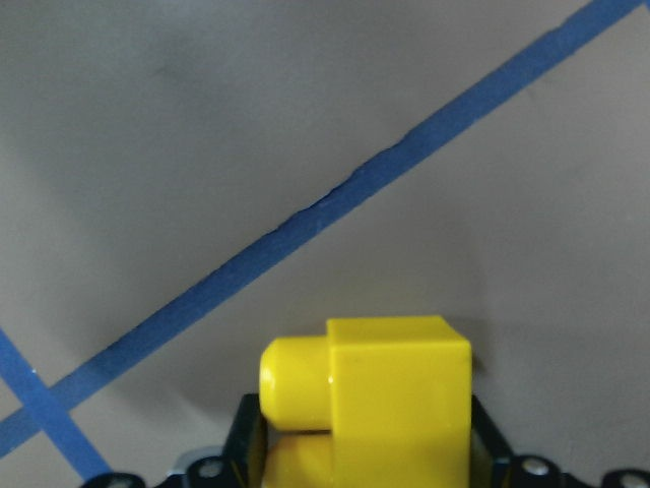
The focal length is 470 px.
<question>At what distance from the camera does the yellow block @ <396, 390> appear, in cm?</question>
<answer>about 12.9 centimeters</answer>
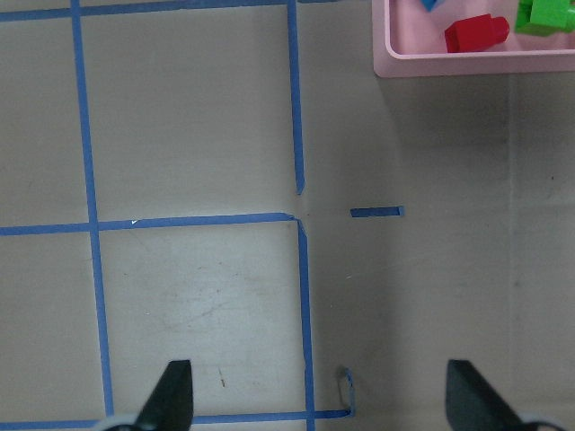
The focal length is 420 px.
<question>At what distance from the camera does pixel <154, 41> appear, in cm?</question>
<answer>about 46.4 centimeters</answer>
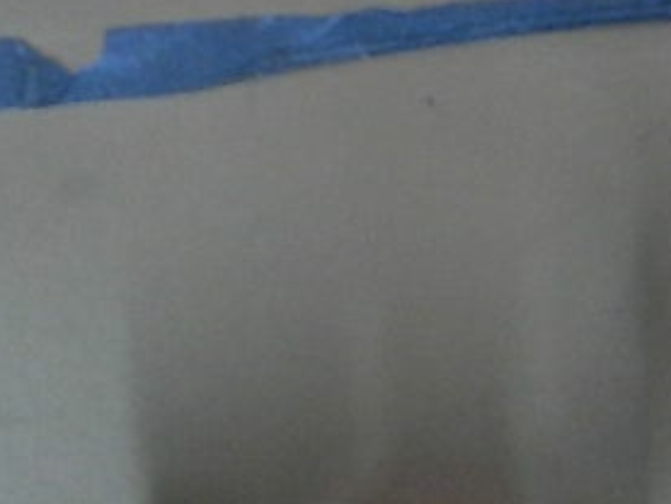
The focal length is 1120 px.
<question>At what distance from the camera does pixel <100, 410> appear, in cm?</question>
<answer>about 15.9 centimeters</answer>
